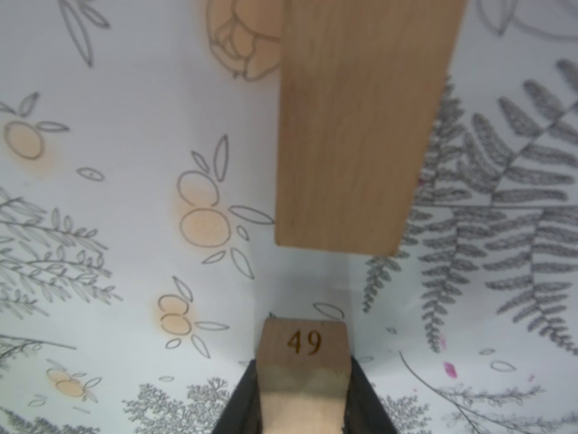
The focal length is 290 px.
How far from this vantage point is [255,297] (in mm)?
85

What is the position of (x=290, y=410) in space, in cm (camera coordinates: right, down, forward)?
(0.1, 5.1, 8.2)

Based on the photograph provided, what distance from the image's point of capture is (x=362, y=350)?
9.2 centimetres

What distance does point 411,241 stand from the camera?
71 mm

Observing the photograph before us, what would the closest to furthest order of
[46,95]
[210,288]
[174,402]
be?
[46,95], [210,288], [174,402]

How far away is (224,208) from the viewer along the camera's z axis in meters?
0.071

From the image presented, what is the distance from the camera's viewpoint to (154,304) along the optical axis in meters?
0.089

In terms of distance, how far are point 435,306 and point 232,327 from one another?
0.200 ft

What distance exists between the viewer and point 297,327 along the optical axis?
8.4 centimetres

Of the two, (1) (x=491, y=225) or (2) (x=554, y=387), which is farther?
(2) (x=554, y=387)

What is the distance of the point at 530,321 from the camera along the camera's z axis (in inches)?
3.19

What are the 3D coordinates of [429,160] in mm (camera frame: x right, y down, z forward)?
(31, -12, 61)

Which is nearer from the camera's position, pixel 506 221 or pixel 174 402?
pixel 506 221

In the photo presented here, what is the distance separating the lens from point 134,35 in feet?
0.180

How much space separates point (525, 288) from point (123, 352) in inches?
5.00

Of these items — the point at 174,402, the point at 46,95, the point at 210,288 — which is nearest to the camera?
the point at 46,95

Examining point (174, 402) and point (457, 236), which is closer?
point (457, 236)

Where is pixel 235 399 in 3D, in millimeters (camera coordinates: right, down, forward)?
(-14, 45, 77)

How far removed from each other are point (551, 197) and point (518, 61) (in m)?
0.031

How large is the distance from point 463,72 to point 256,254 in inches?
2.35

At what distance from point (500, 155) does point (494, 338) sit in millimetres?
56

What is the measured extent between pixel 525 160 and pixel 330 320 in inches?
2.43

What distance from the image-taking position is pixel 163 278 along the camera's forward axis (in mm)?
84
